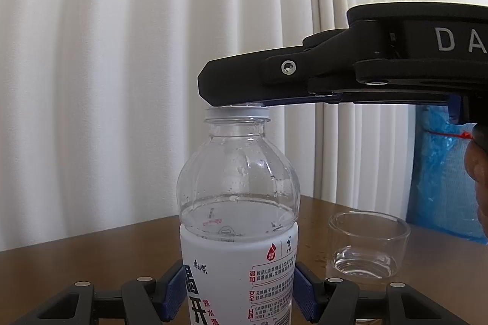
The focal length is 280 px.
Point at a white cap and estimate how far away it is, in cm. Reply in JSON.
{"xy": [238, 112], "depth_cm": 10.4}
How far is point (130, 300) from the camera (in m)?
0.08
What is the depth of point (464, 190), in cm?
93.2
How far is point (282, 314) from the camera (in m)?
0.12
